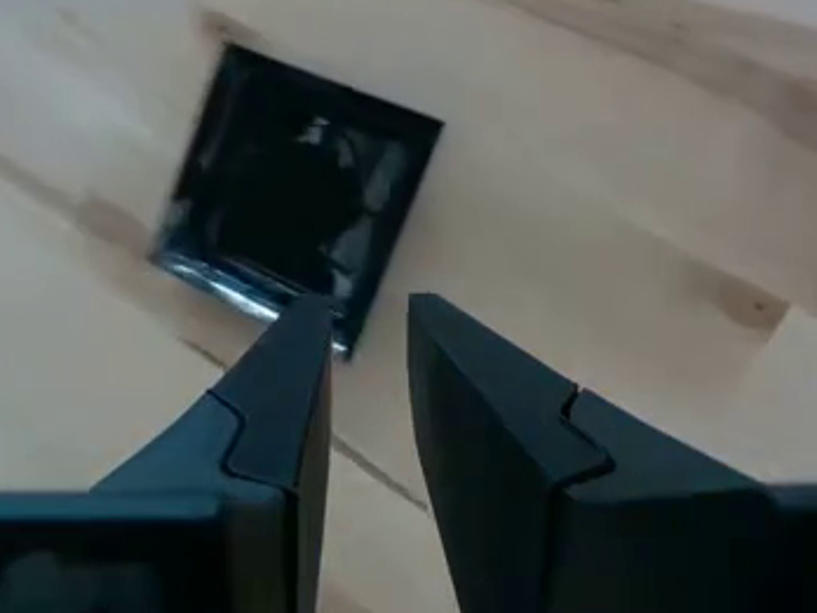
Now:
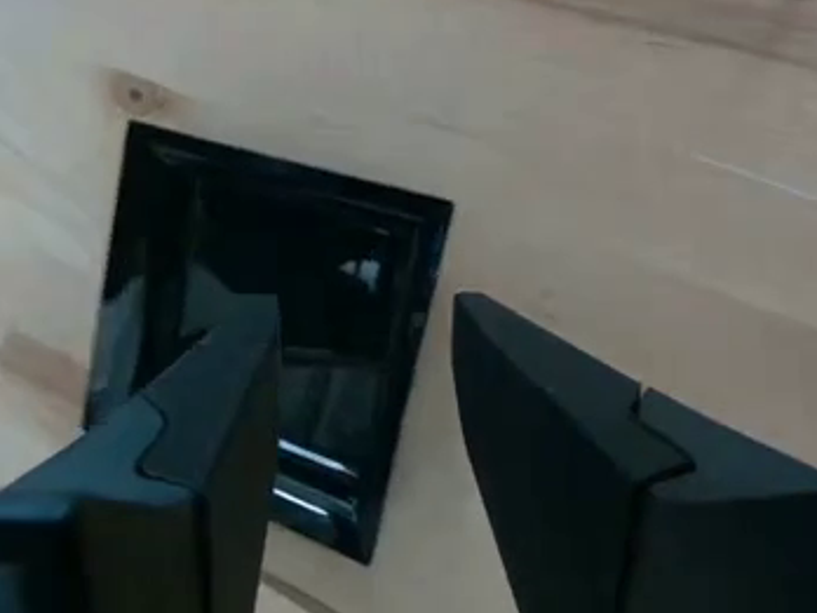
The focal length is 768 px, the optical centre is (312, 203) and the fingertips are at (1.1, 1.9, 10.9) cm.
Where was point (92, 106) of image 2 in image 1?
[187, 31]
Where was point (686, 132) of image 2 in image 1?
[600, 104]
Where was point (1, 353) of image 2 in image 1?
[78, 212]
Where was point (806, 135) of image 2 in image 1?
[673, 115]
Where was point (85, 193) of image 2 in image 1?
[169, 94]
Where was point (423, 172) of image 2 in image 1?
[428, 100]
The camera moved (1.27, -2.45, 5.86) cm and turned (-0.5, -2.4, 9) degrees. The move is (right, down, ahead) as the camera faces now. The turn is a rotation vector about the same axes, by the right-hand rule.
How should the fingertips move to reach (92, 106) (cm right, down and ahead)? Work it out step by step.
Match in image 1: (187, 31)
Lens distortion: small
With the camera's turn undone = (187, 31) rotated by (0.5, 2.4, -9) degrees = (194, 44)
Shift in x = 194 - 92 = 102 px
Pixels from centre = 194 - 312 = -118 px
Depth = (focal length * move right - pixels from centre * move ahead) / shift = (768 * 1.27 - (-118) * 5.86) / 102 = (975.36 - (-691.48)) / 102 = 1666.84 / 102 = 16.3 cm
Right of the camera = (x - centre x) * depth / focal length = (92 - 312) * 16.3 / 768 = -4.7 cm
Down from the camera = (y - centre y) * depth / focal length = (106 - 203) * 16.3 / 768 = -2.1 cm
Offset = (right, down, depth) - fingertips = (-4.7, -2.1, 16.3) - (1.1, 1.9, 10.9) = (-5.8, -4.0, 5.4) cm
Would closing now pinch that exact spot? no
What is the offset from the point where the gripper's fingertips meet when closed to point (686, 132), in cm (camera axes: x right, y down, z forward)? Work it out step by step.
Match in image 1: (600, 104)
Lens distortion: small
With the camera's turn undone = (600, 104) rotated by (0.5, 2.4, -9) degrees = (618, 48)
Shift in y = 48 - 132 = -84 px
Pixels from centre = 48 - 203 = -155 px
Depth = (focal length * move down - pixels from centre * move ahead) / shift = (768 * (-2.45) - (-155) * 5.86) / (-84) = (-1881.6 - (-908.3)) / (-84) = -973.3 / (-84) = 11.6 cm
Right of the camera = (x - centre x) * depth / focal length = (686 - 312) * 11.6 / 768 = 5.6 cm
Down from the camera = (y - centre y) * depth / focal length = (132 - 203) * 11.6 / 768 = -1.1 cm
Offset = (right, down, depth) - fingertips = (5.6, -1.1, 11.6) - (1.1, 1.9, 10.9) = (4.5, -3.0, 0.7) cm
Would closing now pinch that exact spot? no
